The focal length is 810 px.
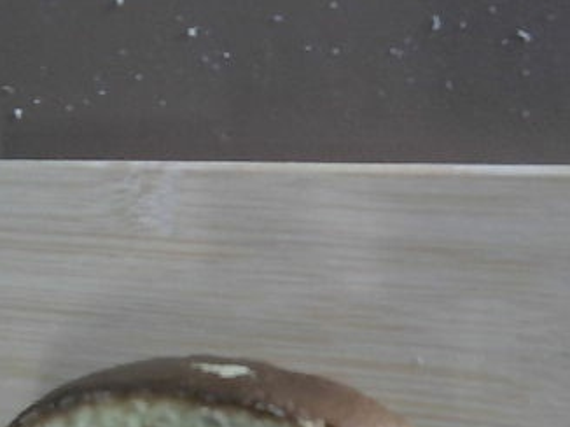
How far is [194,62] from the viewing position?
0.199m

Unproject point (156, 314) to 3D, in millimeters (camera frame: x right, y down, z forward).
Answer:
(-30, 23, 187)

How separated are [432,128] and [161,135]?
6.8 cm

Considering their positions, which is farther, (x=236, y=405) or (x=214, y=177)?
(x=214, y=177)

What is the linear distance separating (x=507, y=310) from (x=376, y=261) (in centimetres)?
2.8

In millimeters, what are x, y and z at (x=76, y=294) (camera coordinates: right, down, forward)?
(-50, 20, 195)

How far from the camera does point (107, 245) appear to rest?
7.52 inches

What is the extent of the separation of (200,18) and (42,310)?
0.080 m

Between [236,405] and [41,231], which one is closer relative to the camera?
[236,405]

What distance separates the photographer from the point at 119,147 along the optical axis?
208mm

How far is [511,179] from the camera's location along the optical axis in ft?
0.516

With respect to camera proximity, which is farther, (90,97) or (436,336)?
(90,97)

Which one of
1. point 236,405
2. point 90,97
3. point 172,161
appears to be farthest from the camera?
point 90,97

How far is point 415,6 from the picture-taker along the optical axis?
17.9 centimetres

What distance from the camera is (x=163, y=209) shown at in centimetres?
18.5

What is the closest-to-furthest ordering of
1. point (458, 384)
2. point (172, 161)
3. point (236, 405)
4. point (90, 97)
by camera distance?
point (236, 405)
point (458, 384)
point (172, 161)
point (90, 97)

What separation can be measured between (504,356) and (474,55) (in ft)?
0.212

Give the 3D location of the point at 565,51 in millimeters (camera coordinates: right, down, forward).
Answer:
(58, -34, 168)

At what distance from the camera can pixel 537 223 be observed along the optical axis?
0.156 meters

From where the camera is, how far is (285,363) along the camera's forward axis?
0.579 feet

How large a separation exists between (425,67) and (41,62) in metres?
0.101

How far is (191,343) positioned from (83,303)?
3.0 centimetres

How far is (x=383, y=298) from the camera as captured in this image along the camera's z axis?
16.8 centimetres
